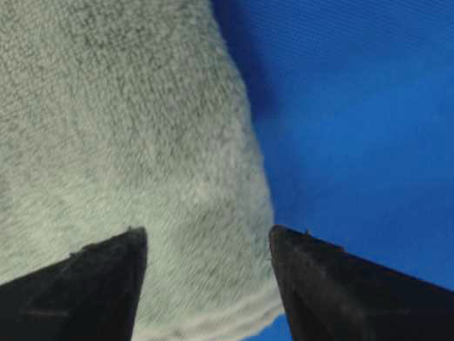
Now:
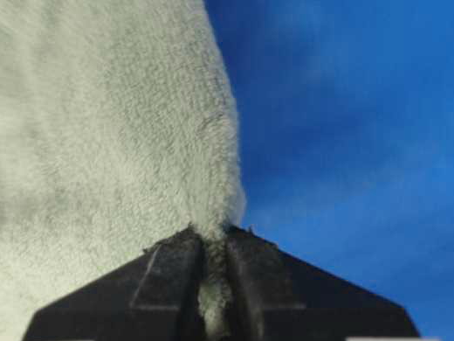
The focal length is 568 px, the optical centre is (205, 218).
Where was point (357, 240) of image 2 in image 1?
[386, 152]
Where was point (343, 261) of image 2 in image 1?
[366, 180]
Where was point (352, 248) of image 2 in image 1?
[378, 163]
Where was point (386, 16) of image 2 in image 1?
out of view
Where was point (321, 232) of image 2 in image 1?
[339, 141]
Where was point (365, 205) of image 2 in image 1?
[400, 104]
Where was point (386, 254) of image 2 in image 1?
[422, 169]
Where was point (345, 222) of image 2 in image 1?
[372, 127]
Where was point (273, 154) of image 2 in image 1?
[277, 30]
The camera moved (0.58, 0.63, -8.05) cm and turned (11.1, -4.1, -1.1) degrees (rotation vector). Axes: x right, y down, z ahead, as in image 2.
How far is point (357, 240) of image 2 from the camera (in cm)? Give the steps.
Same point in image 1: (386, 152)
Lens distortion: small
Without the rotation = (386, 152) rotated by (-11.1, 4.1, 1.1) degrees = (432, 266)
Parallax in x = 432 − 357 = 75 px
Pixels from centre = 432 − 205 = 227 px
Depth = (focal length × move right − pixels from centre × move ahead) ÷ parallax = (568 × 0.58 − 227 × (-8.05)) ÷ 75 = (329.44 − (-1827.35)) ÷ 75 = 2156.79 ÷ 75 = 28.8 cm
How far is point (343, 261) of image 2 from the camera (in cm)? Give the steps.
Same point in image 1: (366, 180)
Lens distortion: small
Without the rotation = (366, 180) rotated by (-11.1, 4.1, 1.1) degrees = (412, 295)
Parallax in x = 412 − 343 = 69 px
Pixels from centre = 412 − 205 = 207 px
Depth = (focal length × move right − pixels from centre × move ahead) ÷ parallax = (568 × 0.58 − 207 × (-8.05)) ÷ 69 = (329.44 − (-1666.35)) ÷ 69 = 1995.79 ÷ 69 = 28.9 cm
